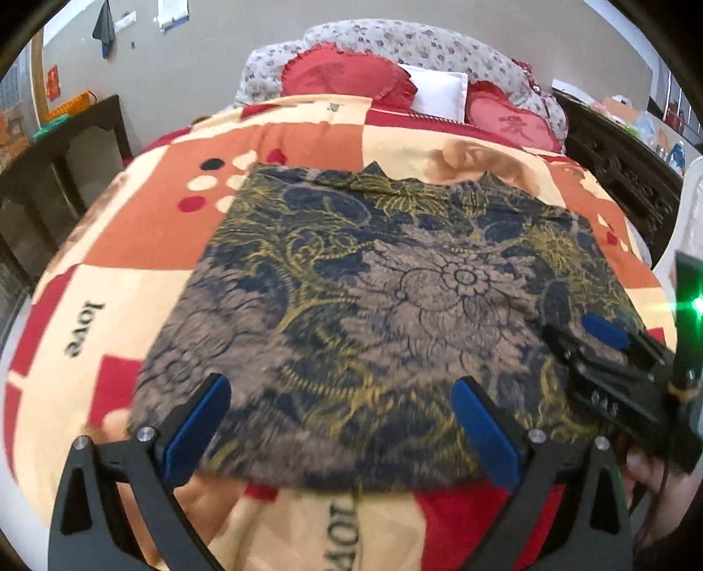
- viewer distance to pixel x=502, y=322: 6.8 inches
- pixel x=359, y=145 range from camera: 11.5 inches
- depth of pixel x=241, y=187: 9.7 inches
